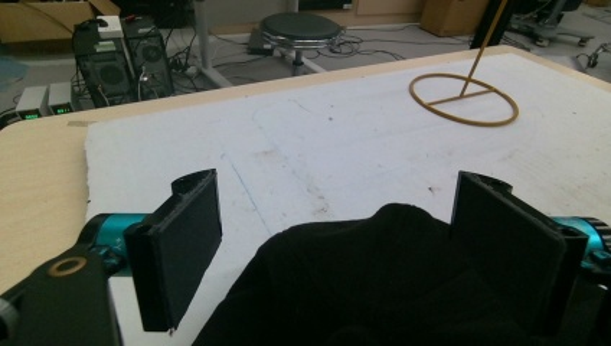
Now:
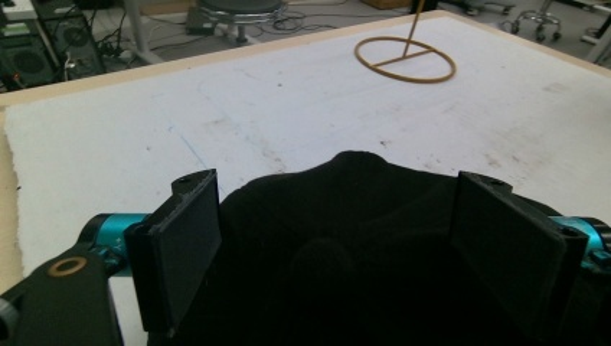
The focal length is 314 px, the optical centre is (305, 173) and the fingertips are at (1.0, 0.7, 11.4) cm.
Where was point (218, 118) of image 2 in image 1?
[268, 149]
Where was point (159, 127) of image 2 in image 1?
[212, 154]
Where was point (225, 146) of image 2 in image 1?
[272, 178]
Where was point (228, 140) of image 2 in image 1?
[275, 172]
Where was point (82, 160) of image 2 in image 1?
[143, 180]
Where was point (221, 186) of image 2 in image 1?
[264, 219]
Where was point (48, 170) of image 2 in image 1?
[114, 187]
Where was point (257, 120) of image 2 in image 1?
[305, 154]
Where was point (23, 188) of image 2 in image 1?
[92, 201]
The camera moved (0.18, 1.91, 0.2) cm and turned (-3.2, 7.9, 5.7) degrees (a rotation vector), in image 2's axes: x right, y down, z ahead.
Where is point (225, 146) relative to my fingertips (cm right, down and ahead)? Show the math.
Same point in image 1: (272, 178)
Lens distortion: small
Without the rotation = (272, 178) rotated by (3.2, -7.9, -5.7) degrees = (227, 166)
Disparity in y = 166 - 146 = 20 px
Pixels from centre = 166 - 173 = -7 px
Depth = (focal length × move down - pixels from centre × move ahead) / disparity = (314 × 1.91 - (-7) × 0.2) / 20 = (599.74 - (-1.4)) / 20 = 601.14 / 20 = 30.1 cm
Right of the camera = (x - centre x) × depth / focal length = (225 - 305) × 30.1 / 314 = -7.7 cm
Down from the camera = (y - centre y) × depth / focal length = (146 - 173) × 30.1 / 314 = -2.6 cm
Offset = (right, down, depth) - fingertips = (-7.7, -2.6, 30.1) - (1.0, 0.7, 11.4) = (-8.7, -3.3, 18.7) cm
Is that point where the fingertips would close? no
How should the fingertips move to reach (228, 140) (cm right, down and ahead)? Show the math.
Same point in image 1: (275, 172)
Lens distortion: small
Without the rotation = (275, 172) rotated by (3.2, -7.9, -5.7) degrees = (230, 159)
Disparity in y = 159 - 140 = 19 px
Pixels from centre = 159 - 173 = -14 px
Depth = (focal length × move down - pixels from centre × move ahead) / disparity = (314 × 1.91 - (-14) × 0.2) / 19 = (599.74 - (-2.8)) / 19 = 602.54 / 19 = 31.7 cm
Right of the camera = (x - centre x) × depth / focal length = (228 - 305) × 31.7 / 314 = -7.8 cm
Down from the camera = (y - centre y) × depth / focal length = (140 - 173) × 31.7 / 314 = -3.3 cm
Offset = (right, down, depth) - fingertips = (-7.8, -3.3, 31.7) - (1.0, 0.7, 11.4) = (-8.8, -4.0, 20.3) cm
Is that point where the fingertips would close? no
